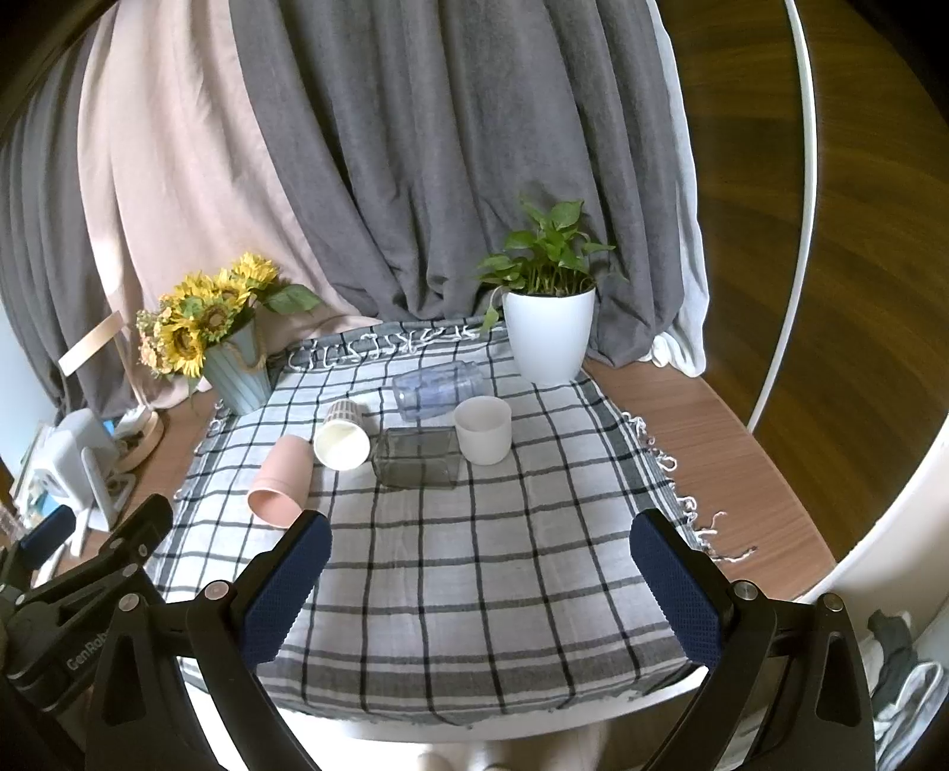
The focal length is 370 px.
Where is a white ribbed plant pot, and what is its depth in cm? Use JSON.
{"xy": [548, 330], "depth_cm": 50.3}
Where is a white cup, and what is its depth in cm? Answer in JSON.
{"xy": [482, 419], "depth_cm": 43.3}
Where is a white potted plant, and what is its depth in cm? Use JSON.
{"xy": [541, 274], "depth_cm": 51.0}
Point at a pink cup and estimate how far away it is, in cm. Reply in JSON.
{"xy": [284, 461], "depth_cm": 40.1}
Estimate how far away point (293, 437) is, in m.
0.441
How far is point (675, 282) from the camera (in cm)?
49.8
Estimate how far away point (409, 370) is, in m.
0.649
